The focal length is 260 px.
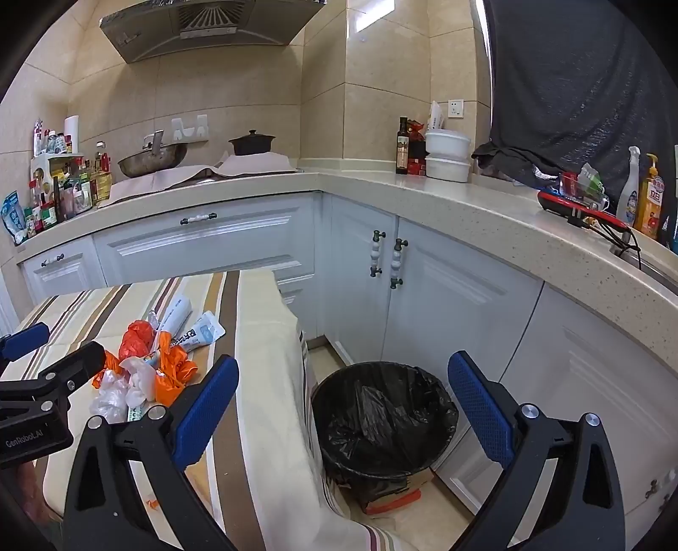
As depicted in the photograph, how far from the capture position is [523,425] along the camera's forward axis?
57mm

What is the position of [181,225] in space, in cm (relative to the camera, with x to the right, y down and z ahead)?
(-48.3, -17.9, 65.7)

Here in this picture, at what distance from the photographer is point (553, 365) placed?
27.9 centimetres

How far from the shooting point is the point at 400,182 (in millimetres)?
569

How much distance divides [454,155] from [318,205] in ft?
1.721

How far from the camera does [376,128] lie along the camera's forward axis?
0.896m

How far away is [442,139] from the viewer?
77.4cm

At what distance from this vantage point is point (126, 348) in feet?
0.783

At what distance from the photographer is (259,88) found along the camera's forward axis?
39.36 inches

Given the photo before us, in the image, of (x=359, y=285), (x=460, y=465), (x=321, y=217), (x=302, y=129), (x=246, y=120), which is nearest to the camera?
(x=460, y=465)

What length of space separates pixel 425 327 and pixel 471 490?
1.498 feet

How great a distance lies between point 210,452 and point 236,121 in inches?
53.23

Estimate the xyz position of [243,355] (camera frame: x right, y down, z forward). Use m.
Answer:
(-0.128, 0.091, 0.311)

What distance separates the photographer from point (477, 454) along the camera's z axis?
0.427 m

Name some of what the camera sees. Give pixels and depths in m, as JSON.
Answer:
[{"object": "black-lined trash bin", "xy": [386, 415], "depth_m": 0.502}]

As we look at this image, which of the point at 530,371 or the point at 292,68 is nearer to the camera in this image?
the point at 530,371

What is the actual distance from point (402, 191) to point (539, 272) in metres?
0.299

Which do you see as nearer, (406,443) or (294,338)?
(294,338)
